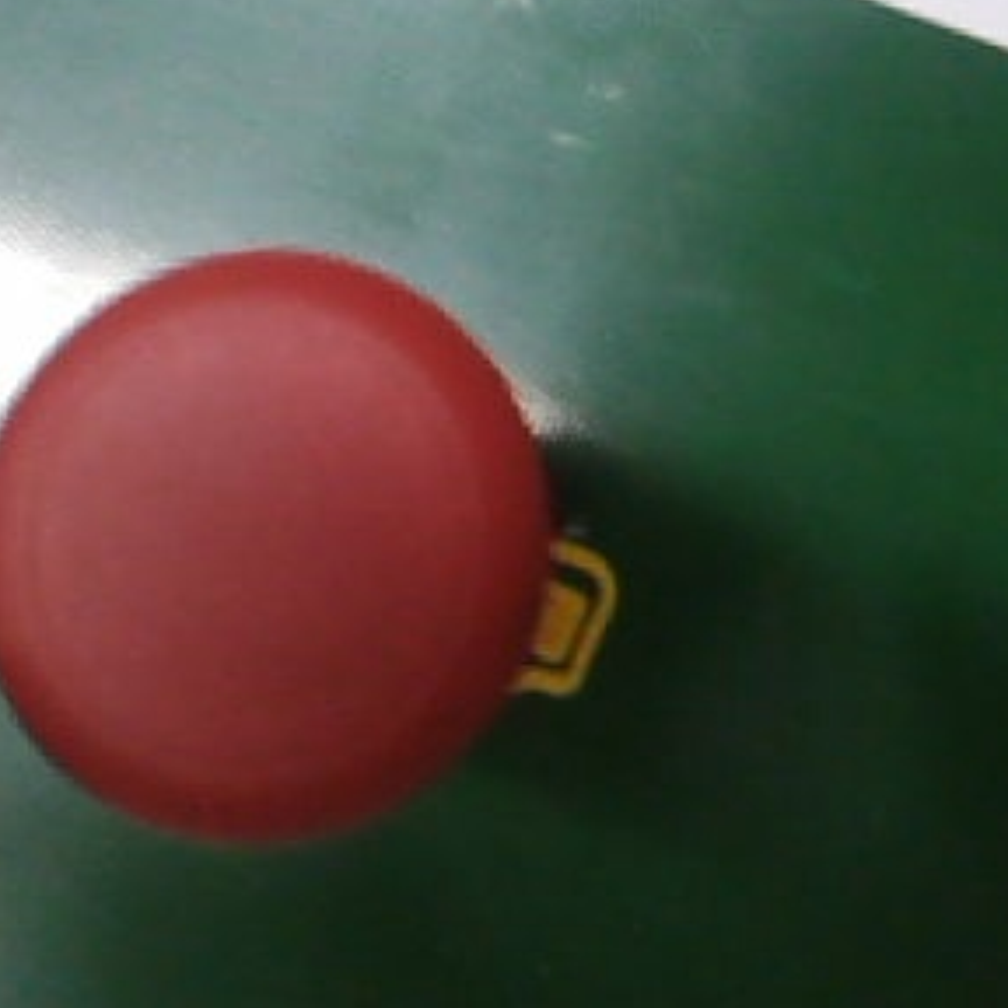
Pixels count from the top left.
- Give me the range from the camera to the red button at pixel (264, 537). Round it. Reply in plain English.
- I'd say 10 centimeters.
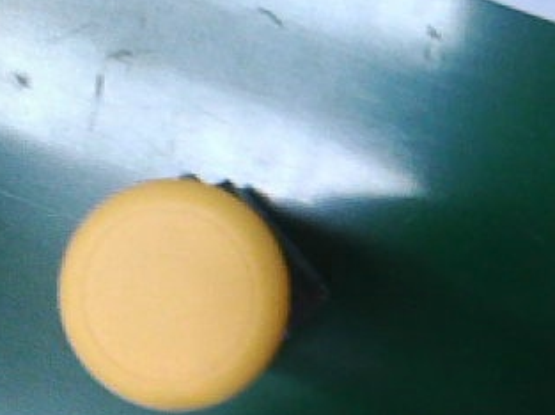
- Give me the range from the camera to the belt at pixel (538, 288). Round it. Reply in plain English.
- I'd say 21 centimeters.
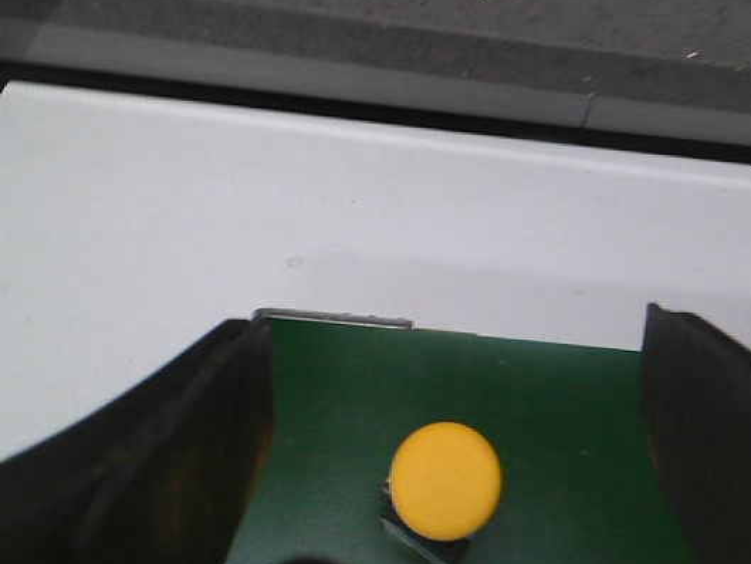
- Give me the range from the camera to the yellow button at pixel (443, 480). Round it. Reply in plain English.
- I'd say 23 centimeters.
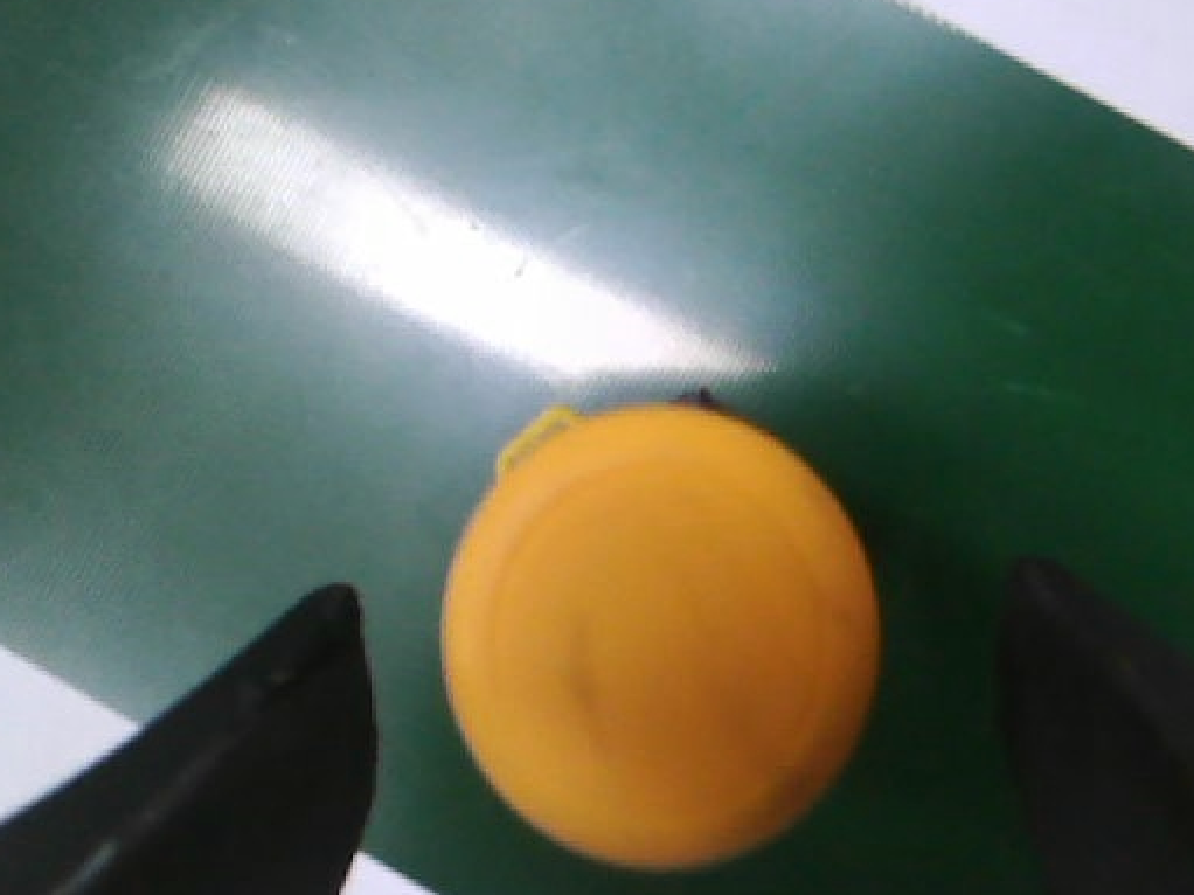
- Give me the range from the camera to the flat green conveyor belt at pixel (1033, 328). Round it. Reply in plain English.
- I'd say 17 centimeters.
